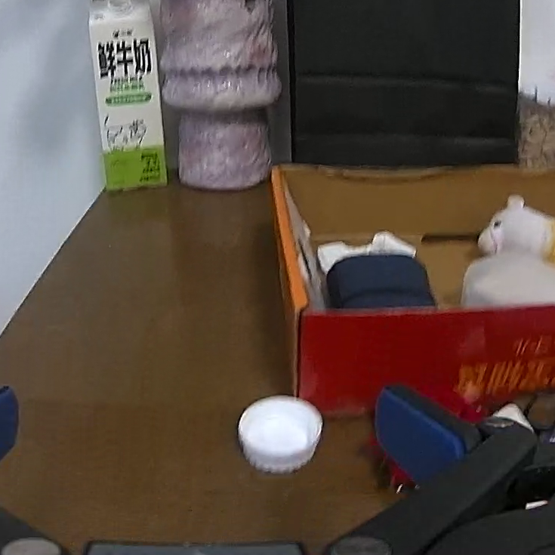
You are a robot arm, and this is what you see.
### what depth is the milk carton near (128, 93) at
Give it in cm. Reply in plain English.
The camera sees the milk carton near (128, 93) at a depth of 61.6cm.

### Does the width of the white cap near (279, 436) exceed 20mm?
yes

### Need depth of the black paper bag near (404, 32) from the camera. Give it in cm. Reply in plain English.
Seen from the camera, the black paper bag near (404, 32) lies at a depth of 53.8cm.

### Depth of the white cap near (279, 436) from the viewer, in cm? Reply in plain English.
Seen from the camera, the white cap near (279, 436) lies at a depth of 26.5cm.

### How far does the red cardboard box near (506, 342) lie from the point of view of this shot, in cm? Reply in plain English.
The camera sees the red cardboard box near (506, 342) at a depth of 26.0cm.

